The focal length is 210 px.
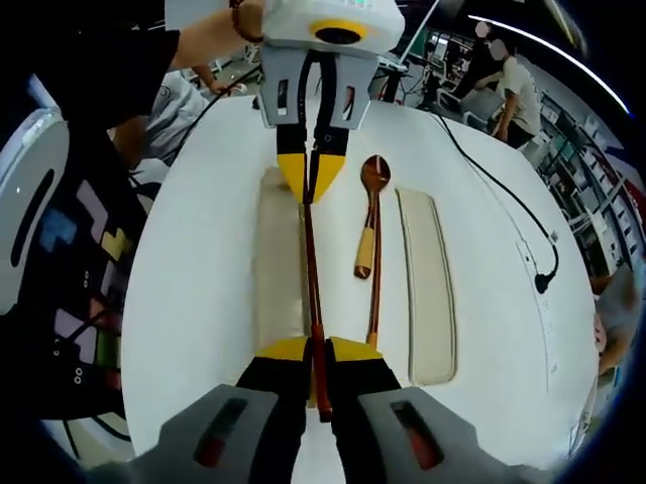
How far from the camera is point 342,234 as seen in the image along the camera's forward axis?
0.221 metres

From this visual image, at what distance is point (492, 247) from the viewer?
239 mm

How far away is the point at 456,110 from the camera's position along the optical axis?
1.464m

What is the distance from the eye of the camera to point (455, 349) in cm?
16.4

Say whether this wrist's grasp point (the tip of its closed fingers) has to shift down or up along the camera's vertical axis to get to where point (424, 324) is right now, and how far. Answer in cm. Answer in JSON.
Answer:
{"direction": "down", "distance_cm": 2.4}

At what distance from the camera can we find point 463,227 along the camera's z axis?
251mm

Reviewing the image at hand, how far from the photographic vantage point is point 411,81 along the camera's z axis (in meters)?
1.294

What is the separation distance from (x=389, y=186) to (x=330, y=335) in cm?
20.4

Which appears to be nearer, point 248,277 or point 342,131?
point 342,131

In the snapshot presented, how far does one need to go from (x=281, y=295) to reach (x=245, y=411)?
0.448ft

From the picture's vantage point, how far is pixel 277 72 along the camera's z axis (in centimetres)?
10.5

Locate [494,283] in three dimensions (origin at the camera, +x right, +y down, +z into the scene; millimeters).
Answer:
(228, 55, 208)

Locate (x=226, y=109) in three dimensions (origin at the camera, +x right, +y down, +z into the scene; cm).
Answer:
(-20.4, -28.7, 36.1)

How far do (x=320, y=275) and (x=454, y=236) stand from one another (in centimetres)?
18.5

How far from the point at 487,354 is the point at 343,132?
0.885ft

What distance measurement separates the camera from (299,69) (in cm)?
10.6

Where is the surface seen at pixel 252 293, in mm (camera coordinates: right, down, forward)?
(-61, 46, 178)

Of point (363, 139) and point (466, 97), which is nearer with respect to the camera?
point (363, 139)

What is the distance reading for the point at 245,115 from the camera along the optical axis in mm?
345

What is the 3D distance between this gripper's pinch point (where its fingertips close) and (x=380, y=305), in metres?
0.072

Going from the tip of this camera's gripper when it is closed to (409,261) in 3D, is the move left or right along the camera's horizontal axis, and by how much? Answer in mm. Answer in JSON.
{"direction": "right", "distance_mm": 82}

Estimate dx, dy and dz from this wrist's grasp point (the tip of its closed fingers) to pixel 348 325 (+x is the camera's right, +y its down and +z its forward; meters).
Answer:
(0.013, 0.017, 0.046)

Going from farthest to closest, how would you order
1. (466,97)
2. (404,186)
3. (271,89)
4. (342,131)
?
1. (466,97)
2. (404,186)
3. (342,131)
4. (271,89)

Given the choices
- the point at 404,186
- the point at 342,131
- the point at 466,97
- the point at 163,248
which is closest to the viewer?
the point at 342,131

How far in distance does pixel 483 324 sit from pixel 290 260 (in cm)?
23.2

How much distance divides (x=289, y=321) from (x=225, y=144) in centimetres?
28.1
